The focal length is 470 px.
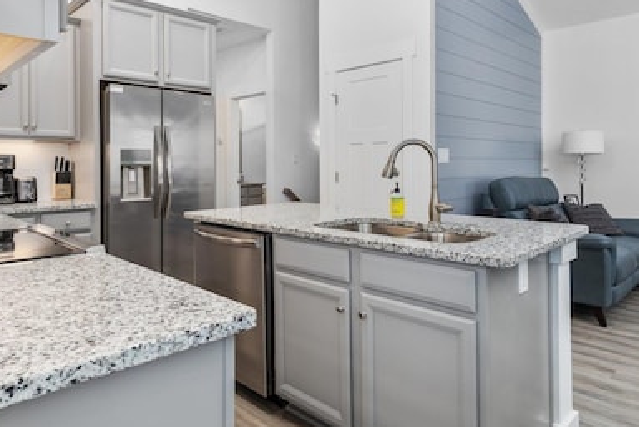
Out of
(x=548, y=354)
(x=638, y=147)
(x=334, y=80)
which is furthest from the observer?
(x=638, y=147)

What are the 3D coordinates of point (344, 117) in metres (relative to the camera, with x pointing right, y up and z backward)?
(0.21, 0.86, -4.12)

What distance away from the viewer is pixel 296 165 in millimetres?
5380

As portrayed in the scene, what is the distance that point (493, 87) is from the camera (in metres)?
4.56

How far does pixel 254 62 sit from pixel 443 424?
4.49m

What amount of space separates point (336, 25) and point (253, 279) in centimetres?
274

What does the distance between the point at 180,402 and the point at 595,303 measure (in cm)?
362

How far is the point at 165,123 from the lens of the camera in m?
3.72

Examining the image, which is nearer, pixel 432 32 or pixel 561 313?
pixel 561 313

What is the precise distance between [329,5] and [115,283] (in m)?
3.77

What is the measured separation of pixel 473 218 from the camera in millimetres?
2482

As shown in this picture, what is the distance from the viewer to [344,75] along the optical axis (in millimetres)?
4103

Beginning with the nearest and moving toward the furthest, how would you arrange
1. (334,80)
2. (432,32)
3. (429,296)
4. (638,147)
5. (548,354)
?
(429,296) → (548,354) → (432,32) → (334,80) → (638,147)

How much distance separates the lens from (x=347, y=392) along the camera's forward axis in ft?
6.57

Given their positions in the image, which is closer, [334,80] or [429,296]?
[429,296]

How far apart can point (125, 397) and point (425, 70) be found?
3.30 meters

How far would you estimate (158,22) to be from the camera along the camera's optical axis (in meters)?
3.72

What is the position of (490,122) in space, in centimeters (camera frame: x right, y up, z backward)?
(160, 88, -453)

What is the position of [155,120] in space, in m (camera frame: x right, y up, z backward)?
(-1.34, 0.76, -3.65)

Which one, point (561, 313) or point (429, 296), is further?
point (561, 313)

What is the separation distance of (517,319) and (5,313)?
1566 mm

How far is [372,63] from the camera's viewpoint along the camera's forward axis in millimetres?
3862

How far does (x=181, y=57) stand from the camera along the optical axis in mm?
3928
